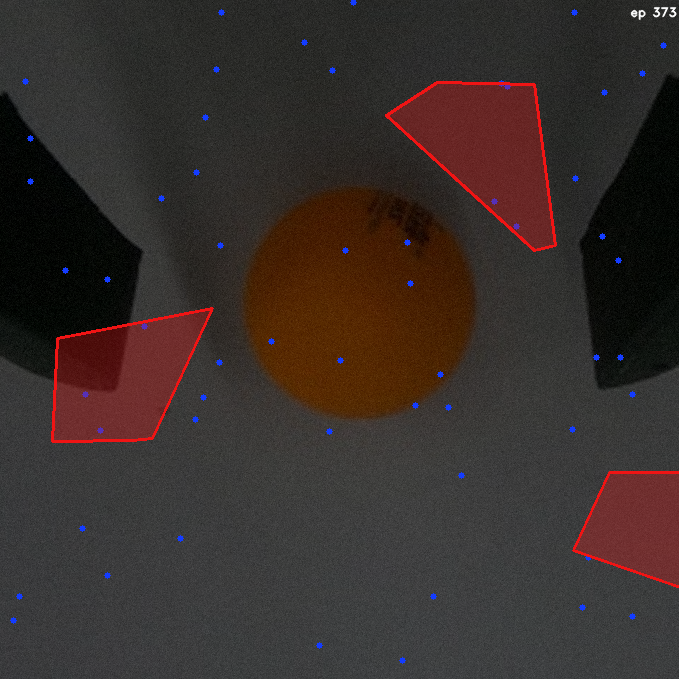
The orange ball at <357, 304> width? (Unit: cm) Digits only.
3.7
